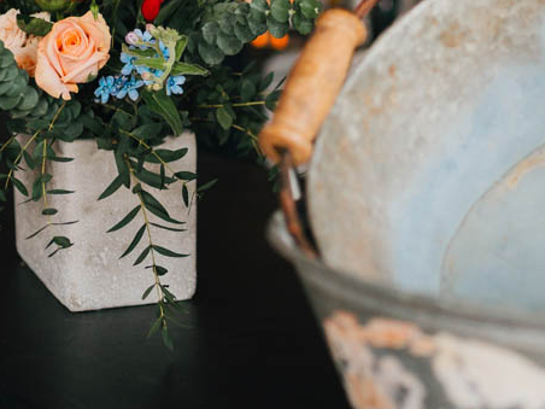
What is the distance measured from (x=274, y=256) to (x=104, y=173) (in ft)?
0.78

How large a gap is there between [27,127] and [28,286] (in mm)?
191

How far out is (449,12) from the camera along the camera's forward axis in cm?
69

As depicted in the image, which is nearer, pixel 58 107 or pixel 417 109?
pixel 417 109

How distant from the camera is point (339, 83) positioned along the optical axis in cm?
63

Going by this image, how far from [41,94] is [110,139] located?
68 mm

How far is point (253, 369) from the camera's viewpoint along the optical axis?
0.93 metres

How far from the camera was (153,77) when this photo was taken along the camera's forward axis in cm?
96

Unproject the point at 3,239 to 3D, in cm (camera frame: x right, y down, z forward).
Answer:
(-28, 4, 133)

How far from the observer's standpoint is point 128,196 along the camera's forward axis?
107 cm

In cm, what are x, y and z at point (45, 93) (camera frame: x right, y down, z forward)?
(-19, -9, 103)

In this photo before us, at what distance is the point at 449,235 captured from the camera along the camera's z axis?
2.37 feet

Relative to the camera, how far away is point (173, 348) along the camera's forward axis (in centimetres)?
98

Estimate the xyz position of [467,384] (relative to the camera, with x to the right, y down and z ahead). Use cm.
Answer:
(8, 7, 51)

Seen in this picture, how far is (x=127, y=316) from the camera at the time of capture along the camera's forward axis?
1.07 m

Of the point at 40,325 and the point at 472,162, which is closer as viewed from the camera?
the point at 472,162

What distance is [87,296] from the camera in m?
1.08

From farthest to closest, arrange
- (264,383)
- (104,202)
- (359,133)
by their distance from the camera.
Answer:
(104,202), (264,383), (359,133)

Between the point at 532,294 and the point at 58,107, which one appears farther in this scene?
the point at 58,107

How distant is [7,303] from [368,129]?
55cm

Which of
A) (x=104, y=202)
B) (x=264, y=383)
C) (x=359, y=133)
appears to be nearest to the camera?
(x=359, y=133)

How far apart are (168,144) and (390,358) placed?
1.84ft

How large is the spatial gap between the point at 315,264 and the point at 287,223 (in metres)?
0.07
